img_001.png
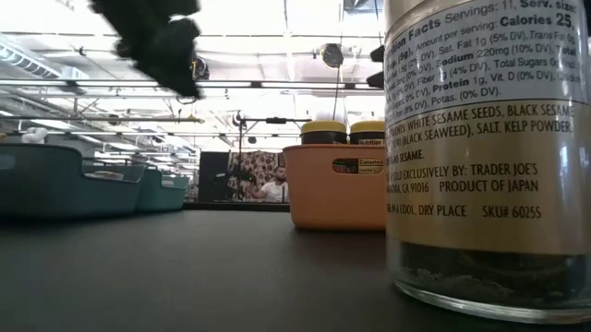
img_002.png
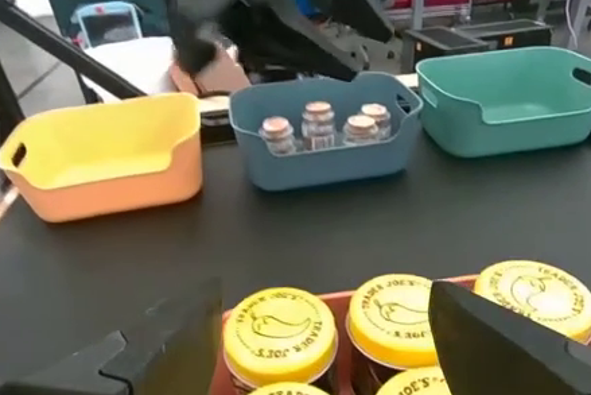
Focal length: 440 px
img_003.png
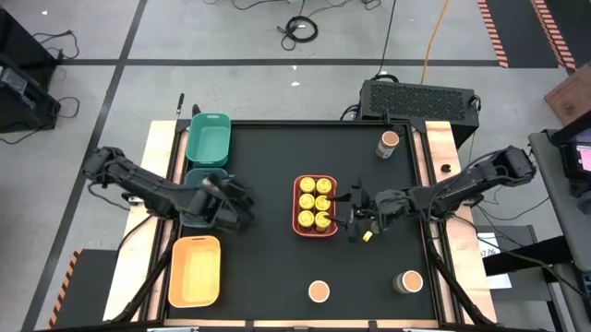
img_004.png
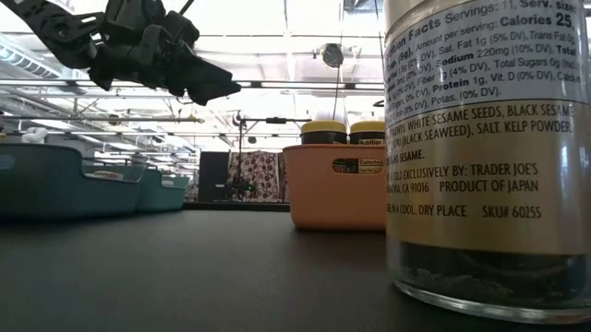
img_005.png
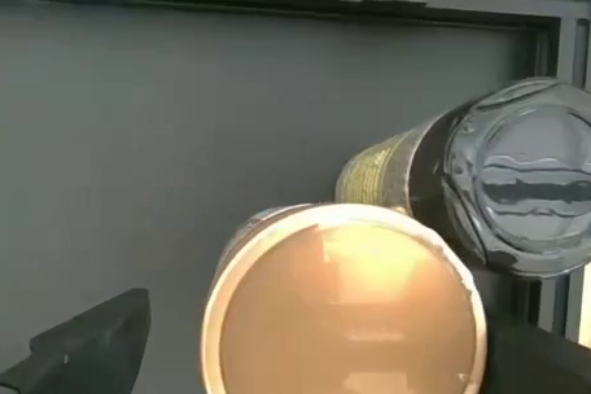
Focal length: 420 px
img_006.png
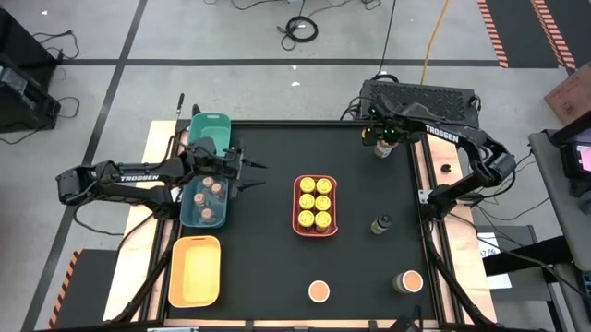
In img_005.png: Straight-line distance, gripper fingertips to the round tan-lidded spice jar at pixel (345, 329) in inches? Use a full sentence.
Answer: The round tan-lidded spice jar at pixel (345, 329) is located 1 inch from the end effector's fingertips.
